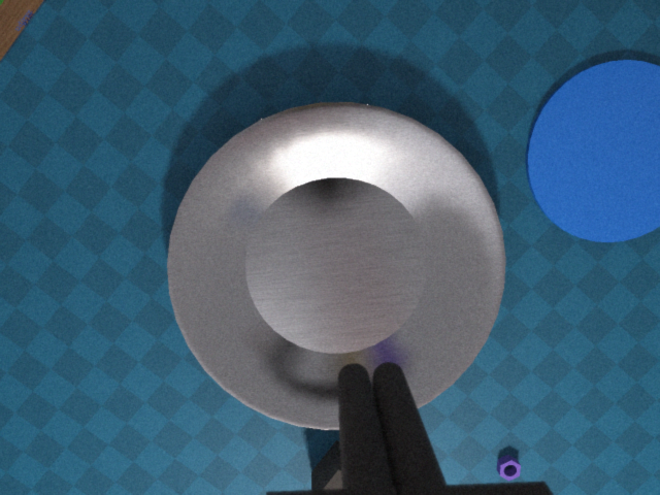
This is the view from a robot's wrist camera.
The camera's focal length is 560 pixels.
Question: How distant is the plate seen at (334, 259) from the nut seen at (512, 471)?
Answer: Approx. 18.2 cm

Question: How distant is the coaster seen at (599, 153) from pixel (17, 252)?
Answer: Approx. 33.9 cm

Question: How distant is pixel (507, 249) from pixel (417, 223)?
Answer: Approx. 5.8 cm

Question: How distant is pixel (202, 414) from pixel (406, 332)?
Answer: Approx. 13.7 cm

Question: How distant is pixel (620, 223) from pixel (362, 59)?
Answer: Approx. 17.7 cm

